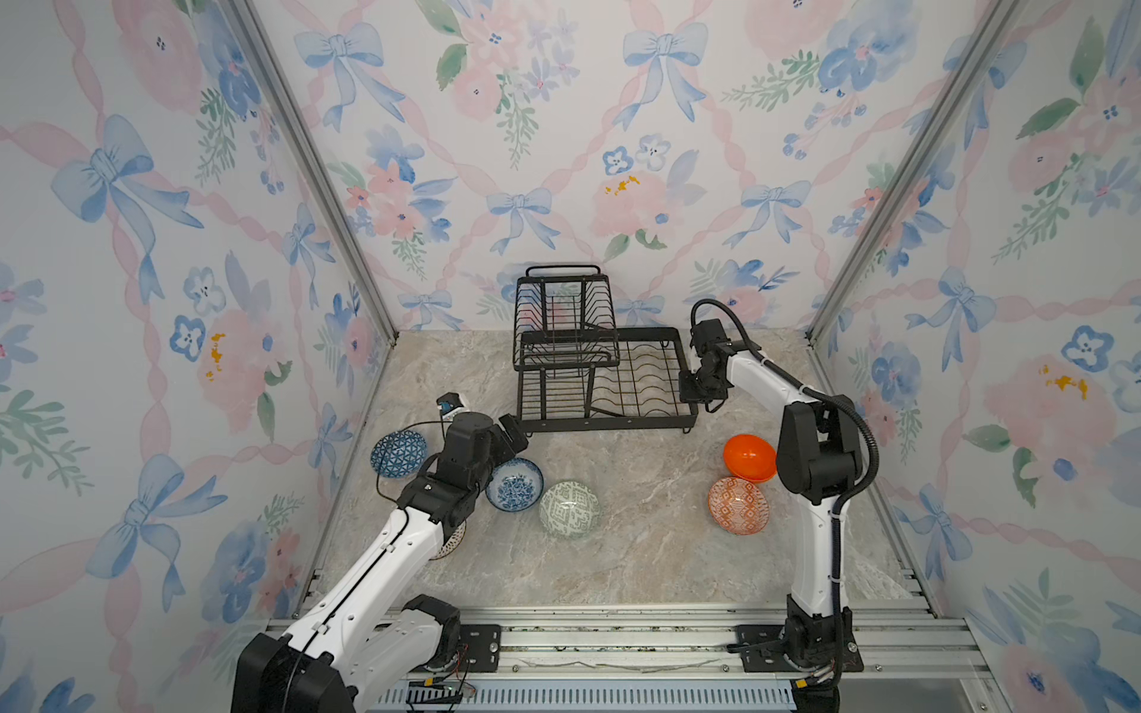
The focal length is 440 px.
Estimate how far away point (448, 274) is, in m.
1.117
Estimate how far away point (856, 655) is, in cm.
74.7
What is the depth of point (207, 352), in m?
0.630
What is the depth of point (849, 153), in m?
0.888
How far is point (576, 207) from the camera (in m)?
0.981
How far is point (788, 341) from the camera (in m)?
1.209
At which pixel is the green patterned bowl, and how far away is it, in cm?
(569, 510), 90.2 cm
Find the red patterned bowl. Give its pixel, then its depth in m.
(740, 506), 0.900 m
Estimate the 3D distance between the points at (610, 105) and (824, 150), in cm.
43.6
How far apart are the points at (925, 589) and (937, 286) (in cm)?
58.5
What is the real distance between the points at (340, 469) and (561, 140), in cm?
86.8
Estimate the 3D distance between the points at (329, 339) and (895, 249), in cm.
124.6
